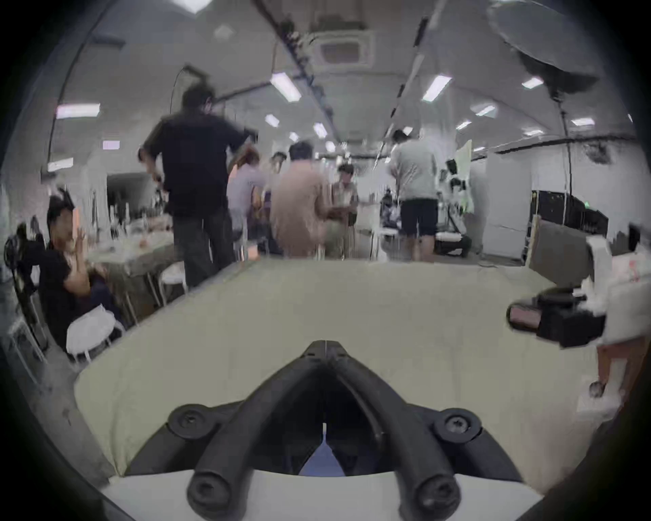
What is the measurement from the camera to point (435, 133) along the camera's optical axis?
14.129 ft

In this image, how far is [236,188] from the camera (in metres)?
1.419

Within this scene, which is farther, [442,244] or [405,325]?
[442,244]

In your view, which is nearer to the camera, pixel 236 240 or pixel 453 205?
pixel 236 240

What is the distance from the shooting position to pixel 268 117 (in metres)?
5.668

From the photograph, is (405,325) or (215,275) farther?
(215,275)

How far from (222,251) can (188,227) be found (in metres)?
0.257

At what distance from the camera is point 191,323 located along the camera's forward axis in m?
0.509

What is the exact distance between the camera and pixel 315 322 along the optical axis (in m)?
0.548

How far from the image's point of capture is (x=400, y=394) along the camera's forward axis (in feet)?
0.986

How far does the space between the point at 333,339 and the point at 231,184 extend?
1.502 m

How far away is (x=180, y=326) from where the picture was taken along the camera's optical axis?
0.489 m

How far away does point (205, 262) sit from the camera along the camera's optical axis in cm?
95.5

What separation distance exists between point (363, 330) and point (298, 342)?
0.180 meters

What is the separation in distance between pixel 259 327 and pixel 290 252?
1.001 metres

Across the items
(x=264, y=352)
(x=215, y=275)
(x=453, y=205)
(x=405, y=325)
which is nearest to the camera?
(x=264, y=352)

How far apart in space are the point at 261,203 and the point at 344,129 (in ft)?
23.425

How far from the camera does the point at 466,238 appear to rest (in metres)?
2.508

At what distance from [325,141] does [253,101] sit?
3.216m

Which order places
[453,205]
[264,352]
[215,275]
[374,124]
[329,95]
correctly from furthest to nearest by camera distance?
[374,124] > [329,95] > [453,205] > [215,275] > [264,352]

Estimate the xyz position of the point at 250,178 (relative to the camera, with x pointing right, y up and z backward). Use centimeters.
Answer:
(-63.3, 69.1, -143.8)

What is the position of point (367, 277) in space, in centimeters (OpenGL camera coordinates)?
(18.5, -7.3, -85.4)

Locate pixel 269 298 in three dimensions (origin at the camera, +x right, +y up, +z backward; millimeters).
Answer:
(-209, -139, -681)
